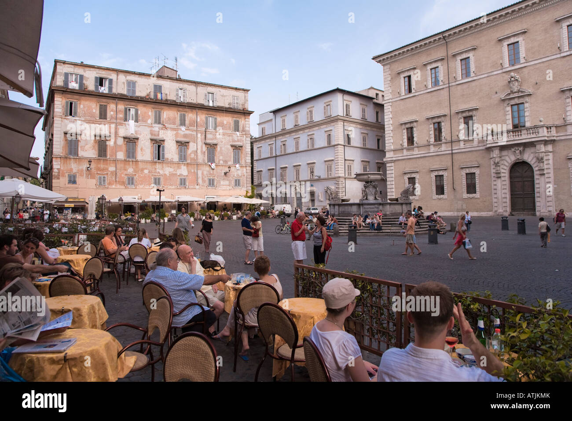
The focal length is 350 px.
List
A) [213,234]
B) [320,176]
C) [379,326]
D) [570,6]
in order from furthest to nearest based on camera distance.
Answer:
1. [320,176]
2. [570,6]
3. [213,234]
4. [379,326]

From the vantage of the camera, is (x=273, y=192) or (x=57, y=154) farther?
(x=273, y=192)

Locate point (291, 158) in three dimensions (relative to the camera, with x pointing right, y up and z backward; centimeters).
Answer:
(78, 802, -5325)

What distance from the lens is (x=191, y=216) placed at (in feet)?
120

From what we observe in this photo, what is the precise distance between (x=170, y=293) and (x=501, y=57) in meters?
35.7

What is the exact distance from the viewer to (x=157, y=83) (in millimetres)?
40125

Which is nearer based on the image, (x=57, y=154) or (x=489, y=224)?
(x=489, y=224)

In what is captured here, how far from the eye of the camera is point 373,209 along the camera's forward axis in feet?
79.3

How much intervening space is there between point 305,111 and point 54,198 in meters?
41.4

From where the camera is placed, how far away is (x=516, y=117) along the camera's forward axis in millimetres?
29391

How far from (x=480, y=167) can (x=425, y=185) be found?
17.7 feet

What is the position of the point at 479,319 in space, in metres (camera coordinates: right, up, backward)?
(1.68, -0.94, -3.00)

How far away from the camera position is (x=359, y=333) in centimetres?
426

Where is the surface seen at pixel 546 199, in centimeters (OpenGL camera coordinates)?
(2058, 89, -2733)

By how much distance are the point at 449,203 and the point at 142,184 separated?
32.3 meters

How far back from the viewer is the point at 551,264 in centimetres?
968

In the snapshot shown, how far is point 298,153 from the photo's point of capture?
51844 mm

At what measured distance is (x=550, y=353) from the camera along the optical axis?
2.16m

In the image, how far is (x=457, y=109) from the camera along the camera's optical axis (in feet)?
108

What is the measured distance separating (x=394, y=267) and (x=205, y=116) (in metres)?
37.2

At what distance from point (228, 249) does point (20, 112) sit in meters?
11.5

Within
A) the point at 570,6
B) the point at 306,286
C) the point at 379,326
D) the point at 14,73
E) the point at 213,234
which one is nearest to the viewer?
the point at 14,73

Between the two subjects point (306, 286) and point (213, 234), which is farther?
point (213, 234)
